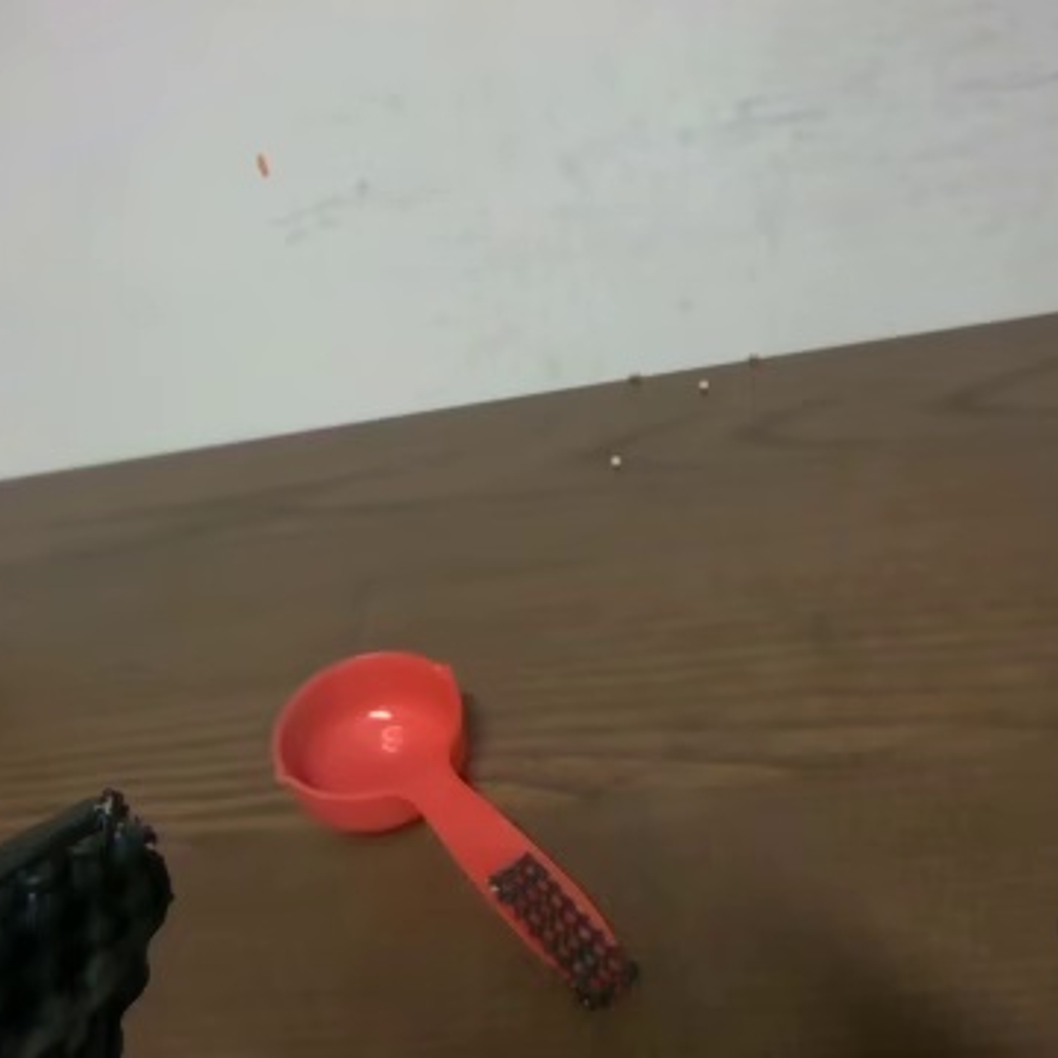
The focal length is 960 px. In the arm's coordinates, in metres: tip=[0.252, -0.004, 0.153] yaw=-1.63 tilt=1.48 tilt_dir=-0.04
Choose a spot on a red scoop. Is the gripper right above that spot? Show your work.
Red scoop: pixel (368, 730)
Spot straight below the gripper: below the image
Offset right in the image ~ -0.117 m
Offset up in the image ~ 0.193 m
Image right, in the arm's axes = (cos(yaw), sin(yaw)) = (cos(-1.63), sin(-1.63)) = (-0.059, -0.998)
Image up, in the arm's axes = (-sin(yaw), cos(yaw)) = (0.998, -0.059)
Move = offset right * image right + offset up * image up = -0.117 * (-0.059, -0.998) + 0.193 * (0.998, -0.059) = (0.200, 0.105) m
Goal = tip + move = (0.252, -0.004) + (0.200, 0.105) = (0.452, 0.101) m
Length of the move = sqrt(0.200**2 + 0.105**2) = 0.226 m
Lined up (within 0.02 m)? 0.226 >= 0.02, so no
